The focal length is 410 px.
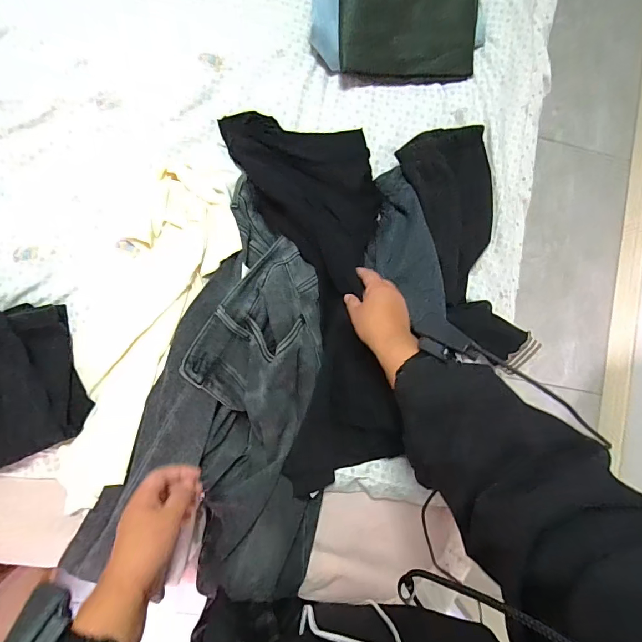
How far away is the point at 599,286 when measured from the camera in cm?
131.6

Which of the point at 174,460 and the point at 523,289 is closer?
the point at 174,460

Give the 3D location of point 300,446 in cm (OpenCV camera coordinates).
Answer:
(-3.1, 18.9, 61.7)

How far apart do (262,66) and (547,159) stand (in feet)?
3.436

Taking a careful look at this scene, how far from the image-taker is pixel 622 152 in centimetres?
136.1

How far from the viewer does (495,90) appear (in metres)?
0.701

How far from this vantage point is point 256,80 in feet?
2.190

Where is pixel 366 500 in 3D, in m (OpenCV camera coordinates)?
(0.074, 0.296, 0.675)

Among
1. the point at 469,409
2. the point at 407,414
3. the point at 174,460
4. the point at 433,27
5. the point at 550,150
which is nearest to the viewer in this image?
the point at 469,409

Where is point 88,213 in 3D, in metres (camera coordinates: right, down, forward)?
(-0.361, -0.167, 0.635)

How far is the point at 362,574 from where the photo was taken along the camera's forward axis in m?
0.693

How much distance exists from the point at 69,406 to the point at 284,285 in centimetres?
35.8

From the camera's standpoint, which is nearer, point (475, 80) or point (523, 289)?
point (475, 80)

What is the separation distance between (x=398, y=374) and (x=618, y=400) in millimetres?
1144

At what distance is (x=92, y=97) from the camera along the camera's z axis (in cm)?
63.6

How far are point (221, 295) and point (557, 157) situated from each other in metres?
1.242

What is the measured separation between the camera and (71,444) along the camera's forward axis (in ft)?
1.990

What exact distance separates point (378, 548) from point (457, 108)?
756 millimetres

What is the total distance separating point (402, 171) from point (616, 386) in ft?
3.538

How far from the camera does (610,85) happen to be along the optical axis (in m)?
1.343

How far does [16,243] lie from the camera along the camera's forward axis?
62.2cm

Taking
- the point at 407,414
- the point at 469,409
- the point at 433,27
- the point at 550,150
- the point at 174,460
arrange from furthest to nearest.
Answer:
the point at 550,150, the point at 433,27, the point at 174,460, the point at 407,414, the point at 469,409

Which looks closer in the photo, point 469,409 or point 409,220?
point 469,409
